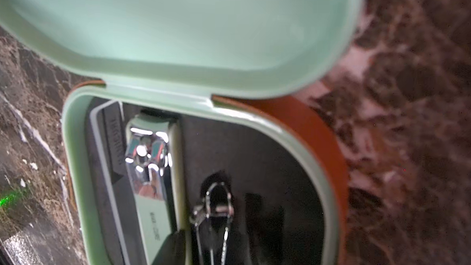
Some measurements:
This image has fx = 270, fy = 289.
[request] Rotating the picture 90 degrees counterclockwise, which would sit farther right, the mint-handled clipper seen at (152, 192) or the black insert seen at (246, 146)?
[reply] the mint-handled clipper
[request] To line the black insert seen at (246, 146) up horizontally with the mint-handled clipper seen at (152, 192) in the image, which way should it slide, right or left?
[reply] left
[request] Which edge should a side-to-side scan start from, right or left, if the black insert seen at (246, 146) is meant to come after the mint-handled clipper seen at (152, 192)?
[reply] left
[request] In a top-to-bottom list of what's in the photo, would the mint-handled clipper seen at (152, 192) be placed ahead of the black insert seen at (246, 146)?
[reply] no
